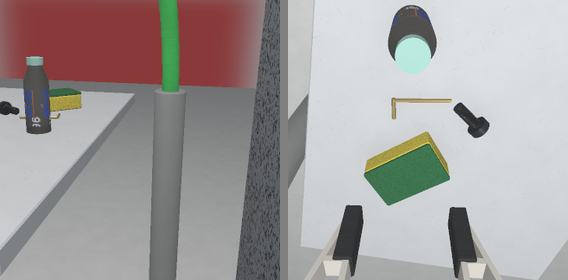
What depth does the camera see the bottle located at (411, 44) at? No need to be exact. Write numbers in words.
Twenty-four centimetres.
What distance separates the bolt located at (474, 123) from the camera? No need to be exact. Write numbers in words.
Forty-two centimetres.
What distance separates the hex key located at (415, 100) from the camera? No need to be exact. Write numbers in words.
Forty-one centimetres.
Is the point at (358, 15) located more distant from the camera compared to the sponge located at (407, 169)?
Nope.
